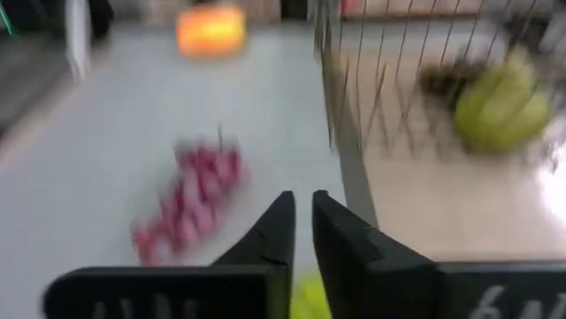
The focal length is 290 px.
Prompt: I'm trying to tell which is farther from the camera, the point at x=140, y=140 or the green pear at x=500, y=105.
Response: point at x=140, y=140

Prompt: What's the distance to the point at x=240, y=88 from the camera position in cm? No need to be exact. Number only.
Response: 41

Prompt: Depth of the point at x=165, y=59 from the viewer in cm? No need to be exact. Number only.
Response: 48

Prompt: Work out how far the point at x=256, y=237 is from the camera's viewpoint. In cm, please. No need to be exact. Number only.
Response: 7

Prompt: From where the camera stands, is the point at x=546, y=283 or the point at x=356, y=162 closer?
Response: point at x=546, y=283

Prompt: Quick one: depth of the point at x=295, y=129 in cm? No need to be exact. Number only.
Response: 35

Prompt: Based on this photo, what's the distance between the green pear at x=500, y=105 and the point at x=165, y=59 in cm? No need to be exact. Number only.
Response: 46

